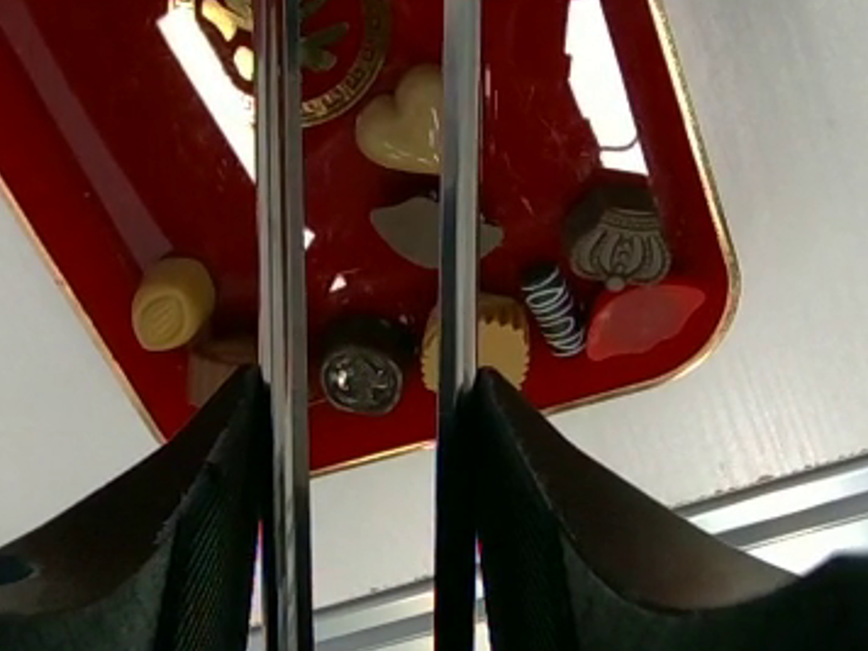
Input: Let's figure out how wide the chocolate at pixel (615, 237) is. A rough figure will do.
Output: 2 cm
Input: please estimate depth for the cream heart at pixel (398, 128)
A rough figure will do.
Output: 23 cm
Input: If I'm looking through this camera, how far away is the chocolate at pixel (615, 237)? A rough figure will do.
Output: 23 cm
